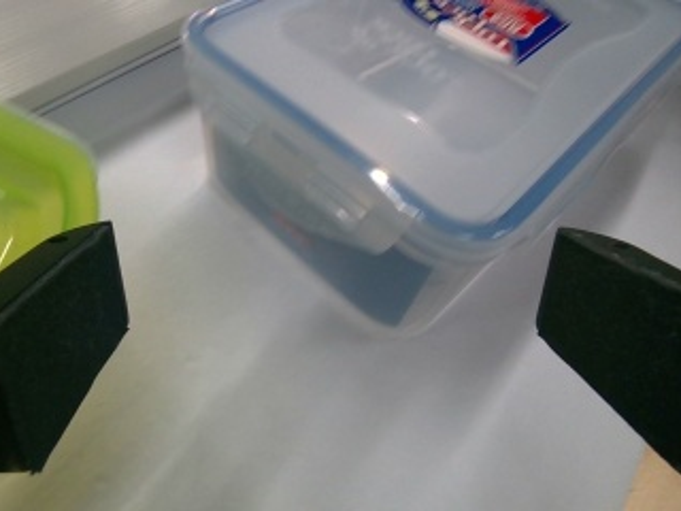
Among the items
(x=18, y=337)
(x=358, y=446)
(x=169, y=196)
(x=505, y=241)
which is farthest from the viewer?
(x=169, y=196)

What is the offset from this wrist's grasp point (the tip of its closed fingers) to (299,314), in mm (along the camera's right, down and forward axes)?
(-15, 19, 55)

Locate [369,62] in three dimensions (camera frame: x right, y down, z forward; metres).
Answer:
(0.009, -0.061, 0.148)

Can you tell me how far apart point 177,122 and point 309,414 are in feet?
0.485

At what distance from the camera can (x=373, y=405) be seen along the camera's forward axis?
152 millimetres

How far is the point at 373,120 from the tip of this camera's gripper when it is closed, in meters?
0.047

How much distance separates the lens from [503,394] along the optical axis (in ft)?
0.535

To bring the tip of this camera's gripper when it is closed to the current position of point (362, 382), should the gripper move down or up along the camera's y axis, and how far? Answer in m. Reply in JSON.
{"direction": "down", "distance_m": 0.041}

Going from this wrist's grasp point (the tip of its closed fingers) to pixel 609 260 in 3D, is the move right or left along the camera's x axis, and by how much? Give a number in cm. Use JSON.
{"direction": "right", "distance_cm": 4.6}

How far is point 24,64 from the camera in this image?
0.198 m

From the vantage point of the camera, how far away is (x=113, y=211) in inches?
7.01

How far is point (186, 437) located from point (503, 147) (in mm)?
126

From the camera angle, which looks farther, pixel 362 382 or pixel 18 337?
pixel 362 382

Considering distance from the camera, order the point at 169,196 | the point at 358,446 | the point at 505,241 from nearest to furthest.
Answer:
the point at 505,241 < the point at 358,446 < the point at 169,196

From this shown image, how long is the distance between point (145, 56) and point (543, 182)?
200 mm

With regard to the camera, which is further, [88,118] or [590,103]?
[88,118]

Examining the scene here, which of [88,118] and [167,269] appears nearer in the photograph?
[167,269]

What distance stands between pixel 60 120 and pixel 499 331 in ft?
0.688

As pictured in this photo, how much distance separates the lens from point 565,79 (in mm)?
160

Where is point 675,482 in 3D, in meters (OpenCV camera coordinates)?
(0.106, 0.072, 0.156)

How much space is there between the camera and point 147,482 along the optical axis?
0.416ft

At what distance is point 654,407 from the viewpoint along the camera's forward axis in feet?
0.252

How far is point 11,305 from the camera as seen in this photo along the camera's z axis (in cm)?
6.1

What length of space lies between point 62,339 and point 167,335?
0.084 m

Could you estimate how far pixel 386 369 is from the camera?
161 mm

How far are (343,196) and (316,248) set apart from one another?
44 mm

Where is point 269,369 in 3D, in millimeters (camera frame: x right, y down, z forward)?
(-24, 38, 153)
